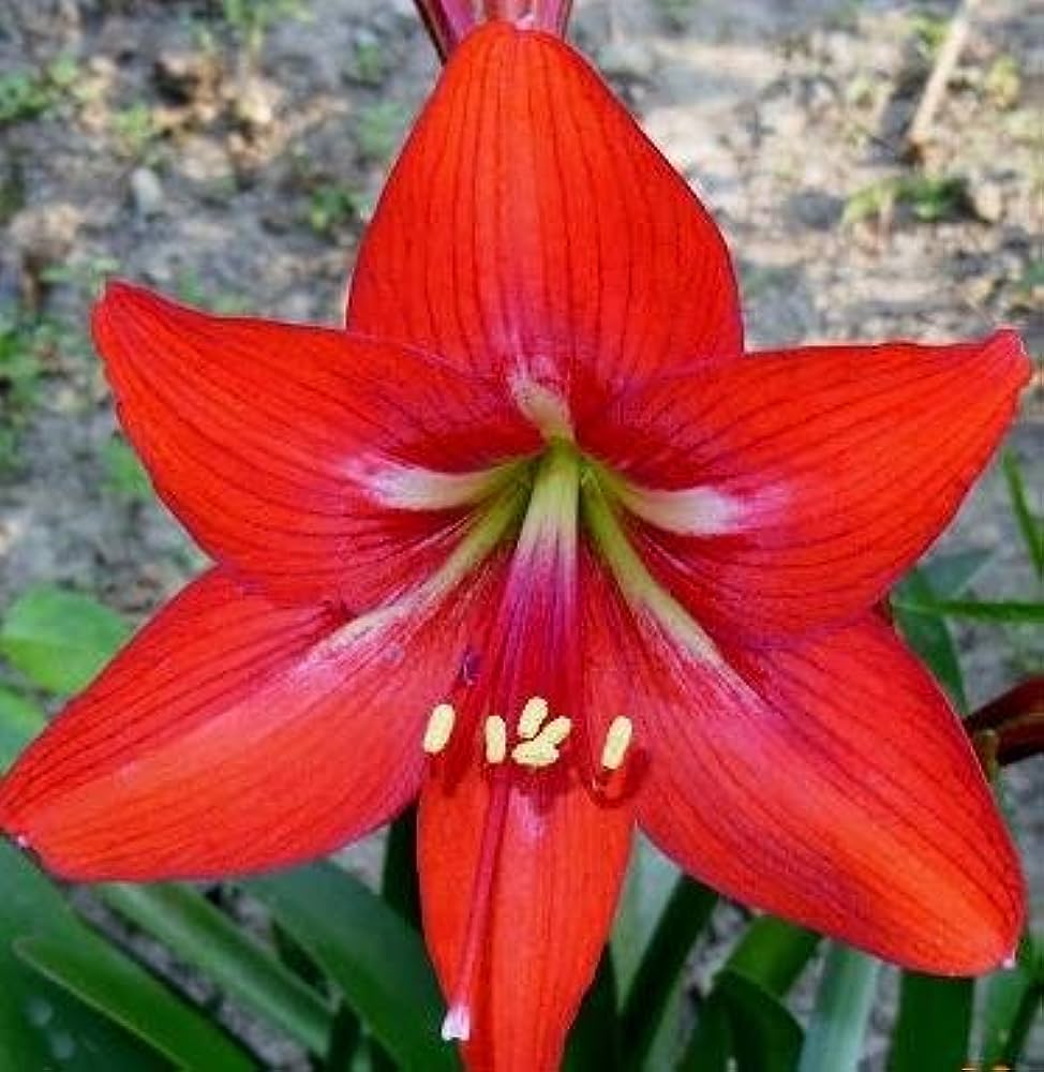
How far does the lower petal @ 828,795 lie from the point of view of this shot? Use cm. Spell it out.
Forty-seven centimetres.
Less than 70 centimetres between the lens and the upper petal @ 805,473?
Yes.
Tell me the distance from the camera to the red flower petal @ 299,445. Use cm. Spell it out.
Forty-six centimetres.
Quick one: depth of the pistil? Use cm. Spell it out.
Forty-nine centimetres.
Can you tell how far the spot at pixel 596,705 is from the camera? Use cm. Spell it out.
Fifty centimetres.
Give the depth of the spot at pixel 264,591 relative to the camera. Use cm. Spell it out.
Forty-eight centimetres.
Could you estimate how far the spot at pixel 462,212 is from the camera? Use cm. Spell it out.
Forty-four centimetres.
